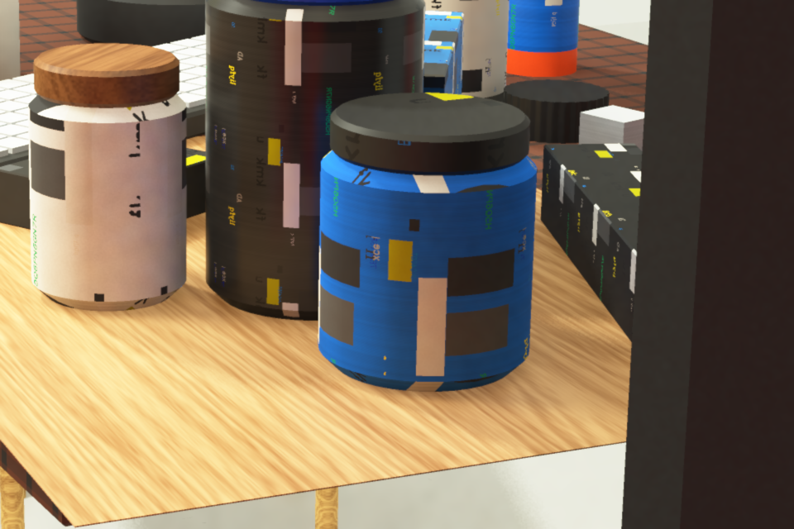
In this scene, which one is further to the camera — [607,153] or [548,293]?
[607,153]

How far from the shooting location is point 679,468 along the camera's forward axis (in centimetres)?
47.5

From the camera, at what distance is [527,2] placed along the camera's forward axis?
141.2 centimetres

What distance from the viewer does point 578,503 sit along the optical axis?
3.262 meters

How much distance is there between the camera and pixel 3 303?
97.1 cm

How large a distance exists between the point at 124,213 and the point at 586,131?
303 mm

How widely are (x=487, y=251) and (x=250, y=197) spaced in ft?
0.406

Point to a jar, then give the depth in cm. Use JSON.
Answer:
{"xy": [427, 241], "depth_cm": 85.8}

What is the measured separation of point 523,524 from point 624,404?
7.661 feet

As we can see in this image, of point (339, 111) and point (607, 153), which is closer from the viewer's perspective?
point (339, 111)

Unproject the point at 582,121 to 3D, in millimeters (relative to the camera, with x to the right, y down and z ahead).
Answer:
(92, -71, 1170)

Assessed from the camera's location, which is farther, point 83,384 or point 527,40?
point 527,40

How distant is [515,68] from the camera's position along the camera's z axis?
4.680ft

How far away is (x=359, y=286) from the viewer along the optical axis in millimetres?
872

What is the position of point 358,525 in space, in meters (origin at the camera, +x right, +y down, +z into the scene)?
(-0.052, 0.350, 3.171)

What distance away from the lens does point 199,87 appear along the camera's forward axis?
129.3 centimetres

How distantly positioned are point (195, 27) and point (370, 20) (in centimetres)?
54.9

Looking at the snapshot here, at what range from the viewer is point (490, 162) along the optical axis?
86.0 cm
